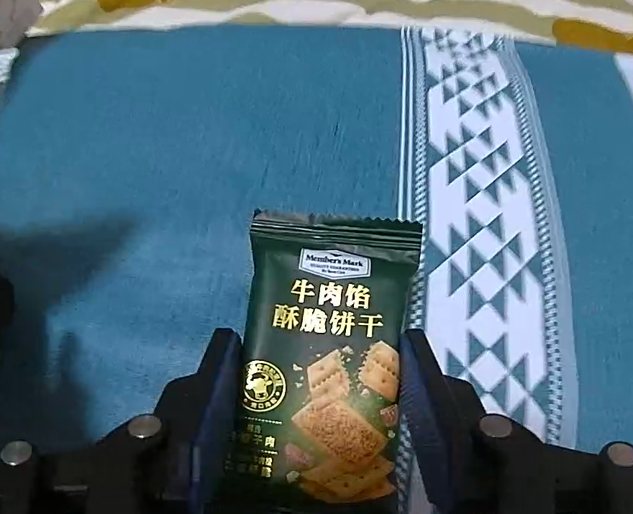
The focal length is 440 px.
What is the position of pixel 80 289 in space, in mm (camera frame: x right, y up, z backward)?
(-88, -13, -149)

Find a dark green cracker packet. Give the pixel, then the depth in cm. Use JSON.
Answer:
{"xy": [325, 357], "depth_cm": 11.1}

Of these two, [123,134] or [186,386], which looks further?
[123,134]

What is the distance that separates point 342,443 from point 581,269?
0.11 metres

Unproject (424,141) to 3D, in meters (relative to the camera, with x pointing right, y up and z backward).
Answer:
(0.045, 0.047, -0.174)

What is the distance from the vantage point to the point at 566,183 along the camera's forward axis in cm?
16.2

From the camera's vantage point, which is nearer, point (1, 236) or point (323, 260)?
point (323, 260)

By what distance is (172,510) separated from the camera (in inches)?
2.53

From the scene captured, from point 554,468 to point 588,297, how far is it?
93 millimetres

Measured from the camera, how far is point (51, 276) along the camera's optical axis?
15.1 centimetres

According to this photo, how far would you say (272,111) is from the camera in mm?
184

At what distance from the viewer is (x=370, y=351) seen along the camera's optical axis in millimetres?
111

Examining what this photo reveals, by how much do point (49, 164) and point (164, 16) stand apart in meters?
0.43

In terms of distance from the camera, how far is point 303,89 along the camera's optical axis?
0.625ft

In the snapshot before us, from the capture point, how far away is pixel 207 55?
8.09 inches

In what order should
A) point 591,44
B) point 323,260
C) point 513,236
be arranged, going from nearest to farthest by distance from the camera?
point 323,260, point 513,236, point 591,44

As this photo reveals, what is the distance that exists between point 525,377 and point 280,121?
0.14m

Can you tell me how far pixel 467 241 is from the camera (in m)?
0.15
